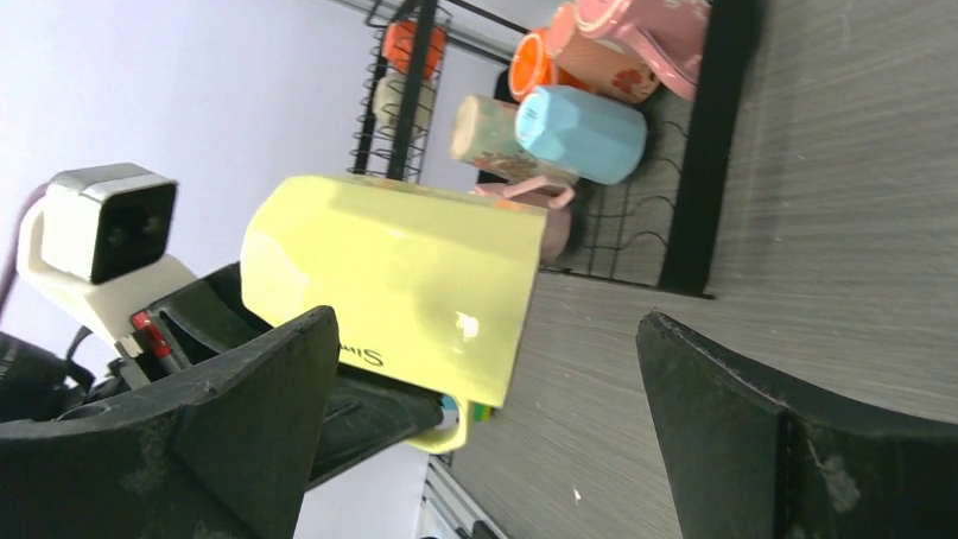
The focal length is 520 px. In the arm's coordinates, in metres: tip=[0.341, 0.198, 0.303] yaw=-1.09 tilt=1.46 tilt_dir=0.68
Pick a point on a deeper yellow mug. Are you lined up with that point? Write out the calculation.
Deeper yellow mug: at (410, 254)
Where the gripper would land if lowered straight down: (956, 409)
Error right in the image ≈ -0.026 m
Error up in the image ≈ 0.030 m
Image right, in the arm's axes = (cos(yaw), sin(yaw)) = (cos(-1.09), sin(-1.09)) = (0.462, -0.887)
Image up, in the arm's axes = (-sin(yaw), cos(yaw)) = (0.887, 0.462)
Move = error right * image right + error up * image up = -0.026 * (0.462, -0.887) + 0.030 * (0.887, 0.462) = (0.015, 0.037) m
Goal = tip + move = (0.341, 0.198) + (0.015, 0.037) = (0.356, 0.235) m
Length of the move = sqrt(0.015^2 + 0.037^2) = 0.040 m
Lined up (within 0.02 m)? 0.040 >= 0.02, so no
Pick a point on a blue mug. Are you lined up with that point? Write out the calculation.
Blue mug: at (578, 130)
Where the gripper would land if lowered straight down: (956, 409)
Error right in the image ≈ -0.160 m
Error up in the image ≈ 0.270 m
Image right, in the arm's axes = (cos(yaw), sin(yaw)) = (cos(-1.09), sin(-1.09)) = (0.462, -0.887)
Image up, in the arm's axes = (-sin(yaw), cos(yaw)) = (0.887, 0.462)
Move = error right * image right + error up * image up = -0.160 * (0.462, -0.887) + 0.270 * (0.887, 0.462) = (0.166, 0.267) m
Goal = tip + move = (0.341, 0.198) + (0.166, 0.267) = (0.507, 0.465) m
Length of the move = sqrt(0.166^2 + 0.267^2) = 0.314 m
Lined up (within 0.02 m)? 0.314 >= 0.02, so no
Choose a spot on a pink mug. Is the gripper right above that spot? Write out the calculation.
Pink mug: at (641, 5)
Where the gripper would land if lowered straight down: (956, 409)
Error right in the image ≈ -0.042 m
Error up in the image ≈ 0.287 m
Image right, in the arm's axes = (cos(yaw), sin(yaw)) = (cos(-1.09), sin(-1.09)) = (0.462, -0.887)
Image up, in the arm's axes = (-sin(yaw), cos(yaw)) = (0.887, 0.462)
Move = error right * image right + error up * image up = -0.042 * (0.462, -0.887) + 0.287 * (0.887, 0.462) = (0.235, 0.170) m
Goal = tip + move = (0.341, 0.198) + (0.235, 0.170) = (0.576, 0.368) m
Length of the move = sqrt(0.235^2 + 0.170^2) = 0.290 m
Lined up (within 0.02 m)? 0.290 >= 0.02, so no
